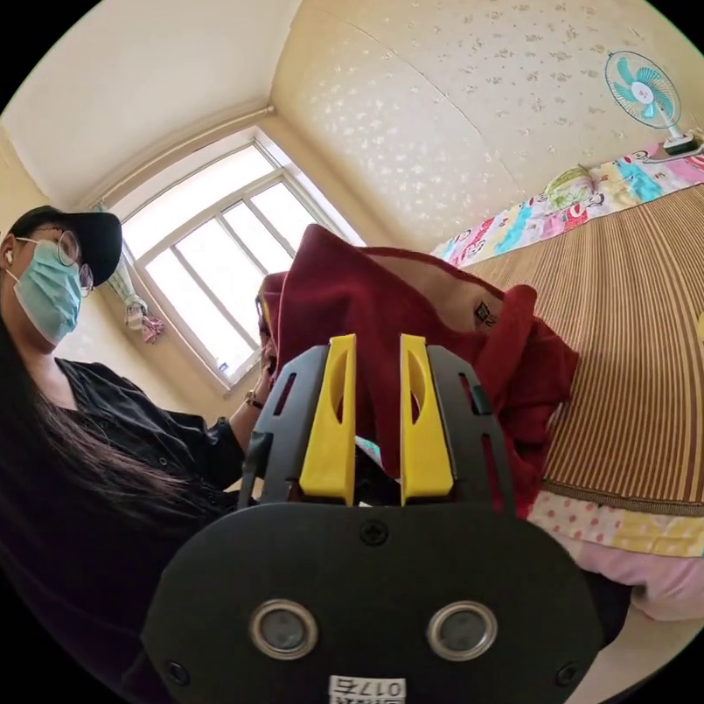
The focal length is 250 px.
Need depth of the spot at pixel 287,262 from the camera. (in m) around 2.02 m
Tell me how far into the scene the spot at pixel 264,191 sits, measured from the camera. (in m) around 2.01 m
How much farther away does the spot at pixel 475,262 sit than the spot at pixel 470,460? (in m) around 0.93 m
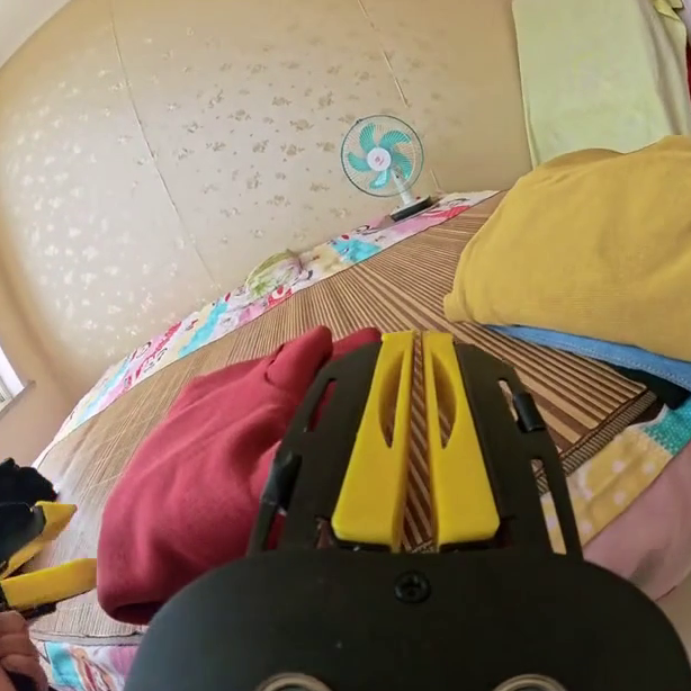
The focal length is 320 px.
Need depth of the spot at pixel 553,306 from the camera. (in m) around 0.19 m
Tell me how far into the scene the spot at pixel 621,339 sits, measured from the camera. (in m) around 0.14 m
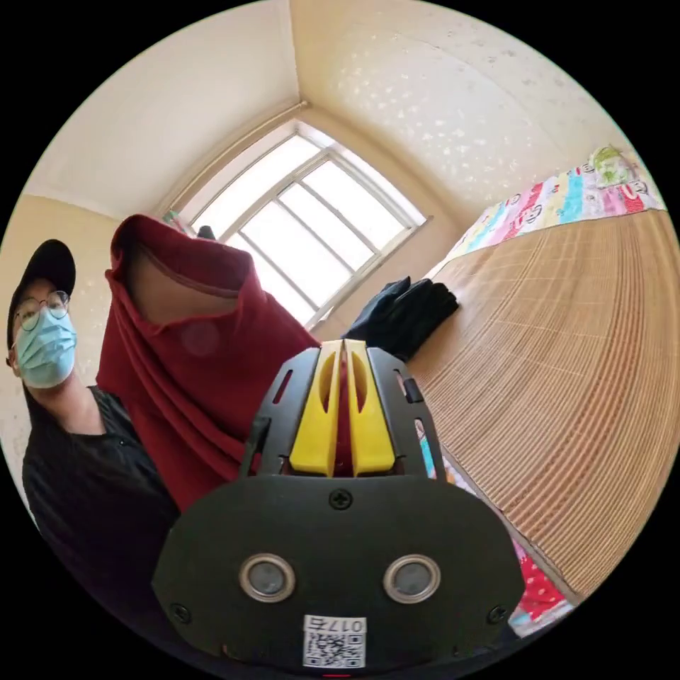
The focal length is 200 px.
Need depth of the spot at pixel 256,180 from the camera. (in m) around 1.60 m
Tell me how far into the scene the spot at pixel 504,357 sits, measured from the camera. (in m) around 0.31 m
